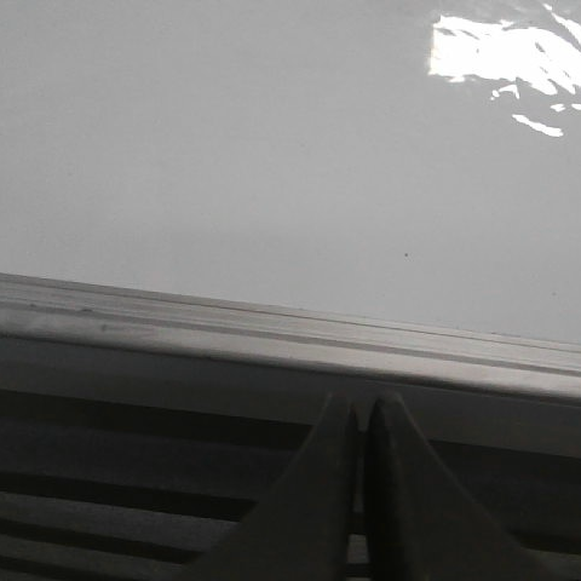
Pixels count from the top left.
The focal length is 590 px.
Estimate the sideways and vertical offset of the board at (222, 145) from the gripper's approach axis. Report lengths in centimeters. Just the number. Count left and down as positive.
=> [+4.8, -3.8]
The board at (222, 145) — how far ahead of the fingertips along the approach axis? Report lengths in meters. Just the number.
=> 0.114
